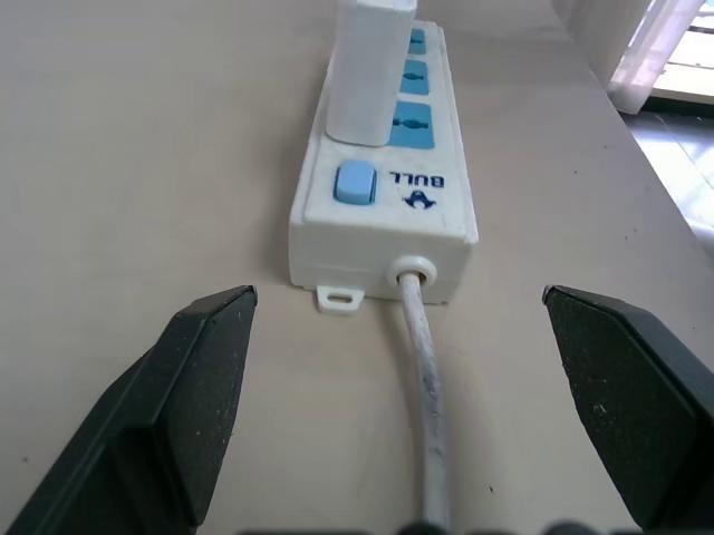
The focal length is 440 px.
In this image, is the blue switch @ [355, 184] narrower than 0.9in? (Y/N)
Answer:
Y
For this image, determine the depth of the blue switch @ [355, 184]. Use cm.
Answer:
13.3
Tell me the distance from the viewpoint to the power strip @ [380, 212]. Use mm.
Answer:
131
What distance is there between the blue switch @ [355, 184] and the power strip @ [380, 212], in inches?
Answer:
0.5
